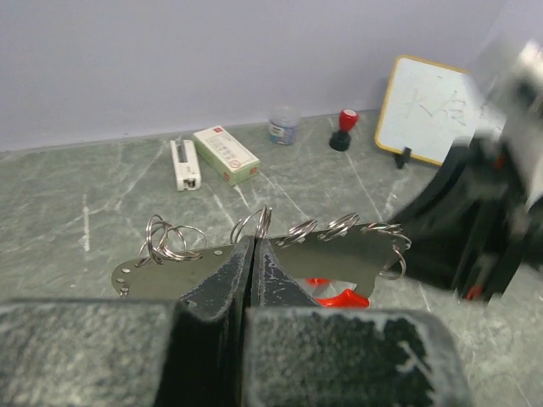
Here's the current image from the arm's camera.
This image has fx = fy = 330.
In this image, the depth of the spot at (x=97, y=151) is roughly 55.0 cm.
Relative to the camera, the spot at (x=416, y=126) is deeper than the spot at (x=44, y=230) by 21.5 cm.
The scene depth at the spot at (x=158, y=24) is 49.6 cm.
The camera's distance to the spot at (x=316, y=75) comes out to 68.1 cm.
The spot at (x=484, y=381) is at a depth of 37.4 cm.
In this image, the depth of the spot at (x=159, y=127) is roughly 62.2 cm.
